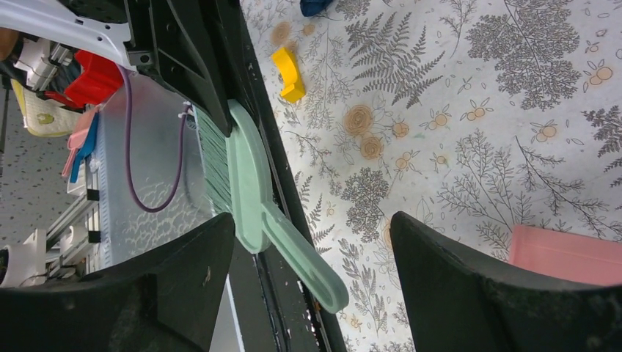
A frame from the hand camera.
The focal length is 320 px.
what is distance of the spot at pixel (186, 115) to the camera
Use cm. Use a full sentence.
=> The distance between the lens and the spot at pixel (186, 115) is 60.1 cm.
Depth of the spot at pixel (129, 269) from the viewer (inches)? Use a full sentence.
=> Measured from the camera, the spot at pixel (129, 269) is 3.1 in away.
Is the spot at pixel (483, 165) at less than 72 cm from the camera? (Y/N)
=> Y.
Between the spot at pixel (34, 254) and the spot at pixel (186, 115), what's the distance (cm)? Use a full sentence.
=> The direct distance between the spot at pixel (34, 254) and the spot at pixel (186, 115) works out to 63.4 cm.
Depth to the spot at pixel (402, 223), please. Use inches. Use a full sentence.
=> The spot at pixel (402, 223) has a depth from the camera of 5.1 in.
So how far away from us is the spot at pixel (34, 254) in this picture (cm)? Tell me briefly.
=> The spot at pixel (34, 254) sits 82.8 cm from the camera.
